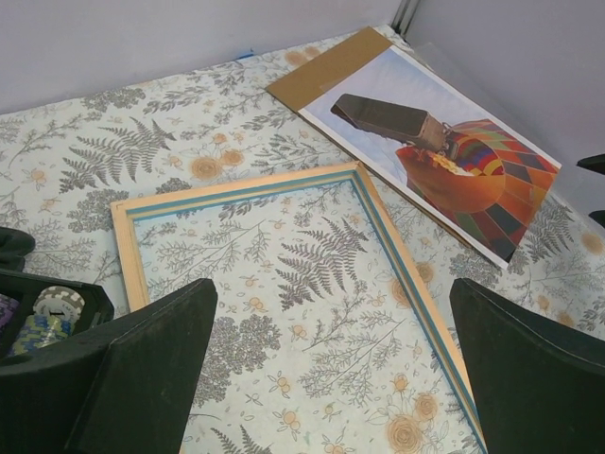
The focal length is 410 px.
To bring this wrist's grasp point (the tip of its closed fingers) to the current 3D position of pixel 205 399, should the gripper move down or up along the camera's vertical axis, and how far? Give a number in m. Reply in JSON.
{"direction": "down", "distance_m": 0.154}

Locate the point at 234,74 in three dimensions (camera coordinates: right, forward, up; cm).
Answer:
(-10.6, 66.8, 24.5)

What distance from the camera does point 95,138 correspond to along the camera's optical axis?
1.827 feet

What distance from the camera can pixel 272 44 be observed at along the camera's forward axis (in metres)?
0.719

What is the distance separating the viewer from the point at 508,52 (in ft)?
2.341

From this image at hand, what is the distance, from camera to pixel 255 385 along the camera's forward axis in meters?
0.432

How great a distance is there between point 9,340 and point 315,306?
291mm

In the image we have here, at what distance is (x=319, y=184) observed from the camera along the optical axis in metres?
0.583

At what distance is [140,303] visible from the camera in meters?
0.438

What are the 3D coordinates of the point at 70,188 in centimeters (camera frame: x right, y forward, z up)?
(-27.6, 51.3, 4.6)

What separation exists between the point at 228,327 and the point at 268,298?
5.7 centimetres

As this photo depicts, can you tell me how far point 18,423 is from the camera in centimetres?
6.2

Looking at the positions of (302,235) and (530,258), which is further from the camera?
(530,258)

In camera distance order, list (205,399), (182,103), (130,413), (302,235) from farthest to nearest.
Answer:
(182,103)
(302,235)
(205,399)
(130,413)

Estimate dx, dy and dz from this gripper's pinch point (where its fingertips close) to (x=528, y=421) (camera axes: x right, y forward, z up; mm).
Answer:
(38, -64, -23)

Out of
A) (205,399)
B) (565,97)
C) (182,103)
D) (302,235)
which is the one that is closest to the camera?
(205,399)

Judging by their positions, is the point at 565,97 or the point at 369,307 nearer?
the point at 369,307

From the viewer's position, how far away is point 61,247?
473 mm

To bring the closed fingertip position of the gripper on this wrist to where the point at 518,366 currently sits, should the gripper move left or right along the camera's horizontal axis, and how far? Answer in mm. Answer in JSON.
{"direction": "right", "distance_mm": 38}

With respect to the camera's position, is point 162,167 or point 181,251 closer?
point 181,251

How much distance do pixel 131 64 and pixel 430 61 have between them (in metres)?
0.552

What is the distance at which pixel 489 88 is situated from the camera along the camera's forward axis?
30.46 inches

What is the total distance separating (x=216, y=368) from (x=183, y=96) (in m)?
0.399

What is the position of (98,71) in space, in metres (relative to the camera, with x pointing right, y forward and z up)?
(-0.274, 0.580, 0.211)

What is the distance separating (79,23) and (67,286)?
32.7 cm

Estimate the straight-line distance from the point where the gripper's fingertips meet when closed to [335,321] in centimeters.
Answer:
34.9

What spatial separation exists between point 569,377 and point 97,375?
88 millimetres
